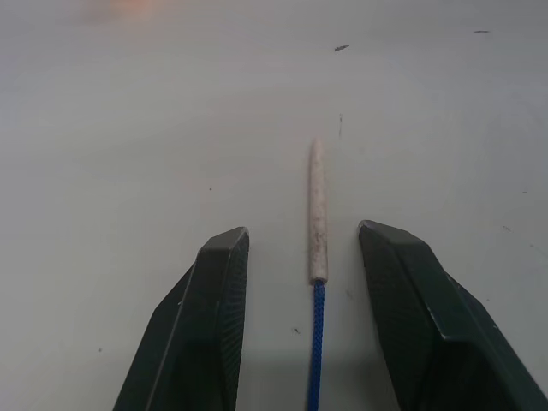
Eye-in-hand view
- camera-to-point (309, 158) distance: 0.117 meters
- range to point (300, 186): 0.112 meters
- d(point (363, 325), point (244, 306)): 0.032 meters
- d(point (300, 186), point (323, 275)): 0.032 meters
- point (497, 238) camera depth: 0.097 meters
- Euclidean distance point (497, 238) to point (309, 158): 0.062 meters
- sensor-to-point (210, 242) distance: 0.083 meters
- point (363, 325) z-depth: 0.088 meters
